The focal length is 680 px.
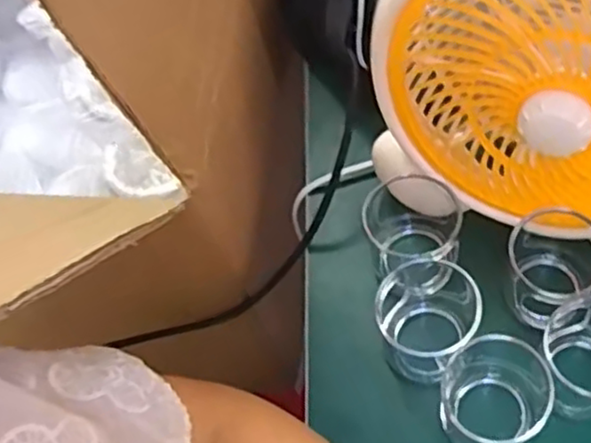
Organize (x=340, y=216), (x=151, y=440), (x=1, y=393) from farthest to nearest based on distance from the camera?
(x=340, y=216)
(x=151, y=440)
(x=1, y=393)

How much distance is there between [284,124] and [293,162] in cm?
2.9

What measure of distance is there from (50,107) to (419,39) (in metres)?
0.282

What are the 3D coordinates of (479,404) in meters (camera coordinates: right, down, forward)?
(0.110, 0.110, 0.395)

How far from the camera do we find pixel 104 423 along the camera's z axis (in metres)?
0.301

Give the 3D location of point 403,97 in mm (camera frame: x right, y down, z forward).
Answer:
(62, -70, 386)

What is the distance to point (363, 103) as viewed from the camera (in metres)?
0.451

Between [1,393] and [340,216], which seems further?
[340,216]

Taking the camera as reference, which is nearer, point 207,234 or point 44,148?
point 207,234

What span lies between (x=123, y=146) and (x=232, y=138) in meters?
0.065

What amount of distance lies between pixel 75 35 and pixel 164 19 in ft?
0.322

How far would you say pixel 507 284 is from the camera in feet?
1.410

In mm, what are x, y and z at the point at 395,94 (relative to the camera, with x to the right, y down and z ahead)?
(58, -72, 389)

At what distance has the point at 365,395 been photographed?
0.442 meters

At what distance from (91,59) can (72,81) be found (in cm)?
15.8

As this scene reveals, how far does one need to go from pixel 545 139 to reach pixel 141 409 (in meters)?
0.229

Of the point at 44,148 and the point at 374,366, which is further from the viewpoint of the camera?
the point at 44,148

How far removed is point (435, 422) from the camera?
0.401m

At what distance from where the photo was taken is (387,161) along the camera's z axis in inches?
17.56

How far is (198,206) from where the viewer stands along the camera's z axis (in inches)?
16.86

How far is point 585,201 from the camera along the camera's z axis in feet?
1.242

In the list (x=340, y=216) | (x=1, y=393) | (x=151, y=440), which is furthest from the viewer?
(x=340, y=216)

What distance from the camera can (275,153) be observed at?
1.699 feet
